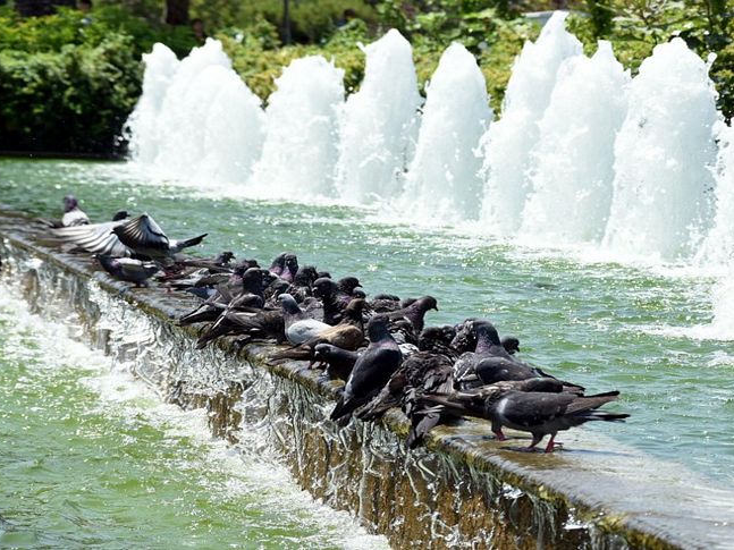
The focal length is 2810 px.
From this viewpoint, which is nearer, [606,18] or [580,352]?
[580,352]

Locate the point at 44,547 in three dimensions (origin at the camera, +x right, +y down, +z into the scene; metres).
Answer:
(-1.32, 1.11, 11.50)

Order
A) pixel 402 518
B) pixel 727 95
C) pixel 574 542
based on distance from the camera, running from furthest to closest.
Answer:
pixel 727 95 > pixel 402 518 > pixel 574 542

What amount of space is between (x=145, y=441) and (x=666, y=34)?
2551cm

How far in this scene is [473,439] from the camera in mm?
10495

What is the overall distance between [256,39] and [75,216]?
4458 centimetres

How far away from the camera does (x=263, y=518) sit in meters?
12.3

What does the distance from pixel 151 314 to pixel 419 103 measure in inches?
915

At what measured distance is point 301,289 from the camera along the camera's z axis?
15709 millimetres

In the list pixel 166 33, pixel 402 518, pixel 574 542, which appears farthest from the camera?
pixel 166 33

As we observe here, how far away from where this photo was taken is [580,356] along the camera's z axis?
1567cm

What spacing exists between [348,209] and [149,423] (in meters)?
19.4

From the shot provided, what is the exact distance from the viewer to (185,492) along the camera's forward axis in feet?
42.8

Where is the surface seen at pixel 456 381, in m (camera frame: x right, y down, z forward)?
(0.35, 0.41, 10.90)

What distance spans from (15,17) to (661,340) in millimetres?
49126

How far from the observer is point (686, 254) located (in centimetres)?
2628

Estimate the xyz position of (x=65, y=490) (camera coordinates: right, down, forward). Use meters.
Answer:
(-1.41, 1.01, 13.12)

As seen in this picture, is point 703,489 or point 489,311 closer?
point 703,489

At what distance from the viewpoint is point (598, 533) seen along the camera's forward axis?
882 cm

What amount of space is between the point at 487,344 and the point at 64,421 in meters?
4.93

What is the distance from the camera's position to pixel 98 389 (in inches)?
688

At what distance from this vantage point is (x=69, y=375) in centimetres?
1815

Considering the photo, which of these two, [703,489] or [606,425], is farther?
[606,425]
